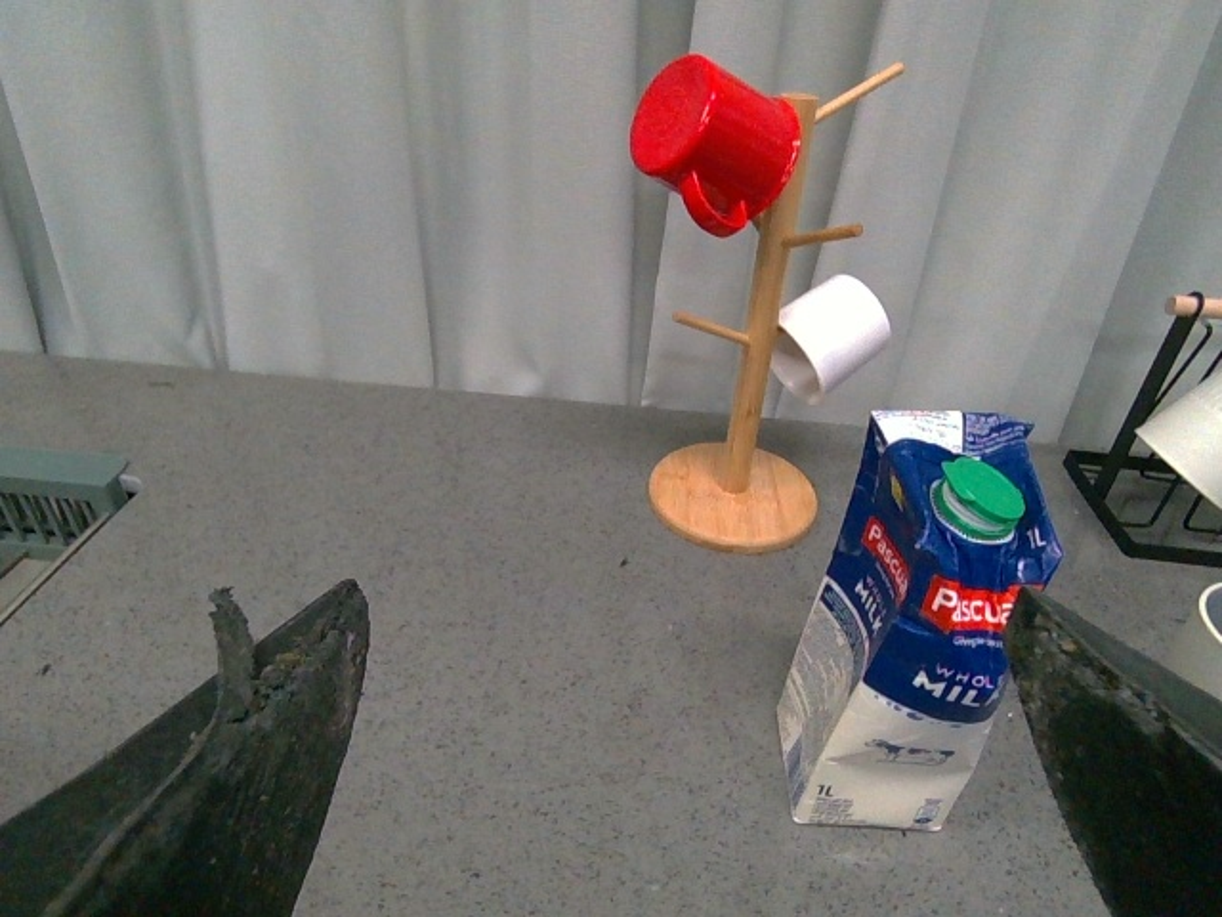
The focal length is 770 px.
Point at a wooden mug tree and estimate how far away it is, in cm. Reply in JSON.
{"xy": [728, 495], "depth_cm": 58.7}
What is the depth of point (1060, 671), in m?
0.088
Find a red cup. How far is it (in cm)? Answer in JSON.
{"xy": [718, 142], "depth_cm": 40.0}
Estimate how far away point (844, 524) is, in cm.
34.7
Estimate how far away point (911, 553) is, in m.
0.289
